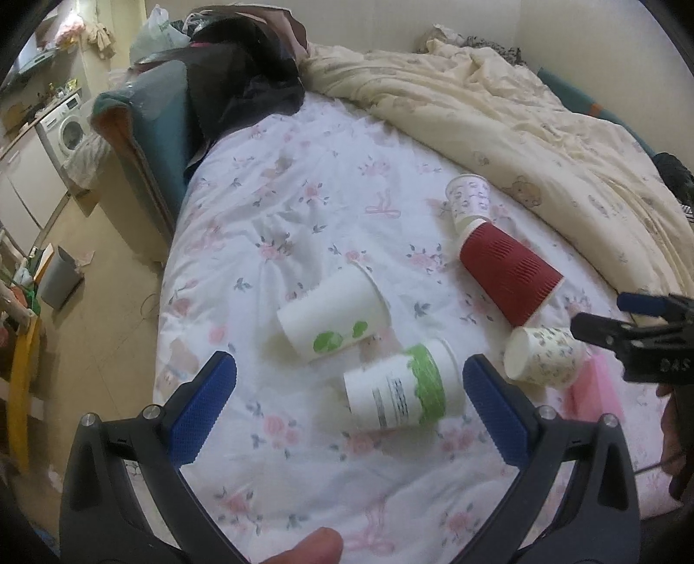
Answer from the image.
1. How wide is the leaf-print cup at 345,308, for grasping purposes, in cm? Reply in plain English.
The real-world width of the leaf-print cup at 345,308 is close to 5.6 cm.
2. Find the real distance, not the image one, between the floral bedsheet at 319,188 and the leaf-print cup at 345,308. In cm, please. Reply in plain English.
Measured point to point, the floral bedsheet at 319,188 and the leaf-print cup at 345,308 are 22.4 cm apart.
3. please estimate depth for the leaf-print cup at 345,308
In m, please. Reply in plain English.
From the lens, the leaf-print cup at 345,308 is about 0.210 m away.
